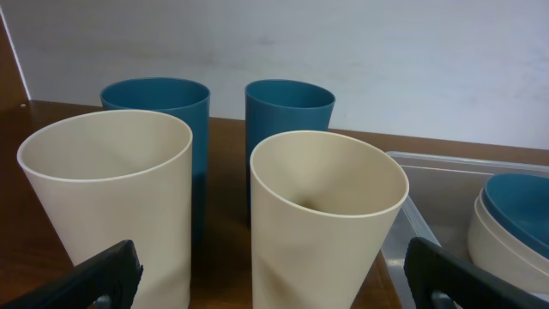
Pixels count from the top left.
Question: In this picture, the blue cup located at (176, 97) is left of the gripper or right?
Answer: Left.

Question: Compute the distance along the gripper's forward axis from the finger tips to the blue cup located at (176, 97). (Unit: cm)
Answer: About 21.2 cm.

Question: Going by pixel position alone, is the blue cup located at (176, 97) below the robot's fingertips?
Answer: No.

